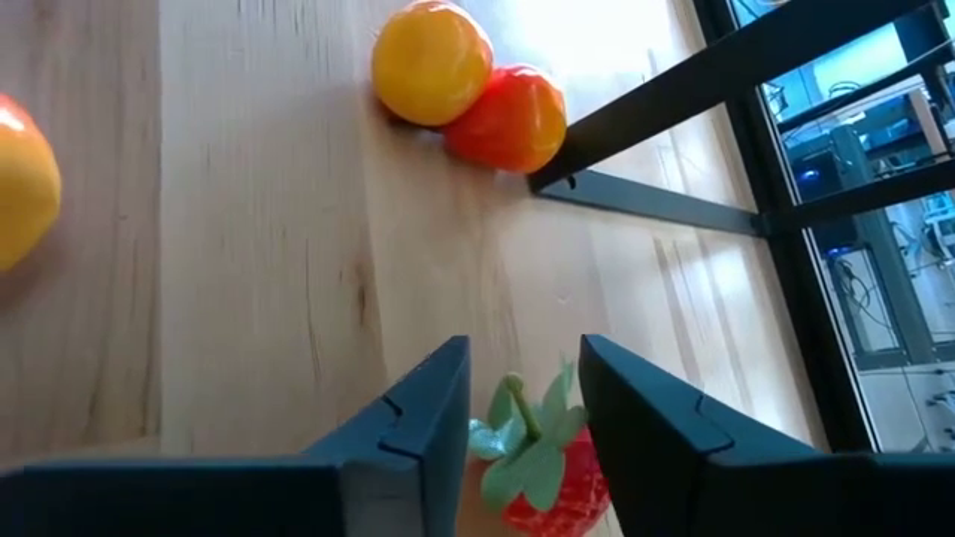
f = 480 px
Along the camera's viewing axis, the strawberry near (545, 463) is 0.100 m out.
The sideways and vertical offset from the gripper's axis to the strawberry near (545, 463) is 0.002 m right and 0.017 m down.
